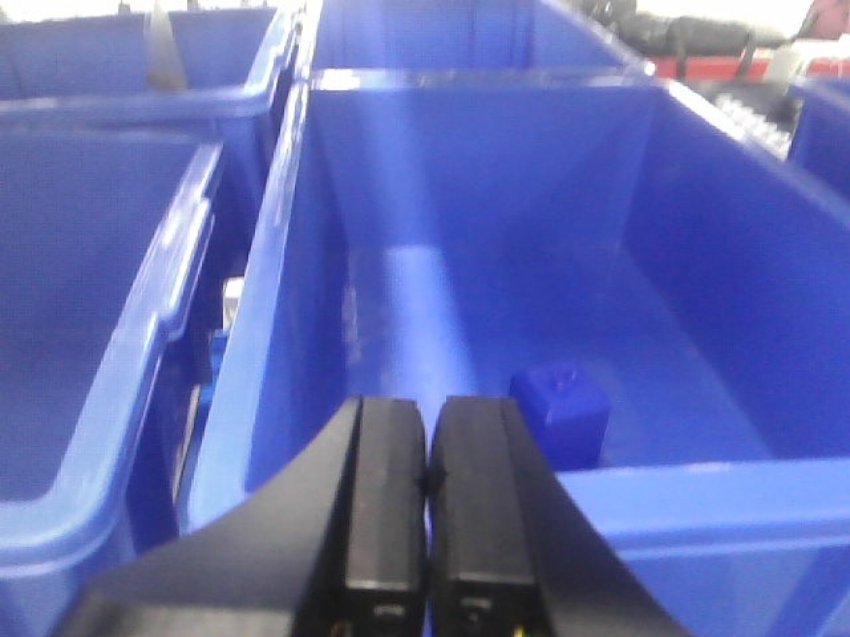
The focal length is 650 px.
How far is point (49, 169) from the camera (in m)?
0.483
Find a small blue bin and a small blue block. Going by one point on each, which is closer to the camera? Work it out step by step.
Small blue bin: pixel (364, 33), depth: about 100.8 cm
Small blue block: pixel (565, 408), depth: about 37.7 cm
Compare the depths: 37.7 < 100.8
Closer: small blue block
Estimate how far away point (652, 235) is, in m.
0.623
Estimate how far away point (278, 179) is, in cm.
42.0
